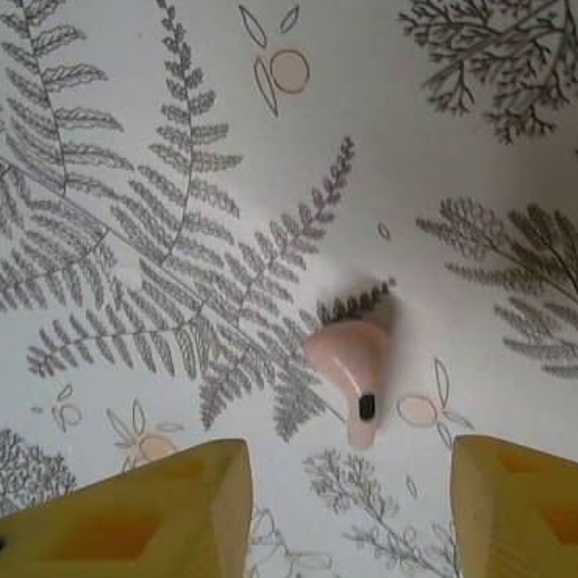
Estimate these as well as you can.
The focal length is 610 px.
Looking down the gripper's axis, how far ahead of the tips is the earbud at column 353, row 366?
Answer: 25 mm
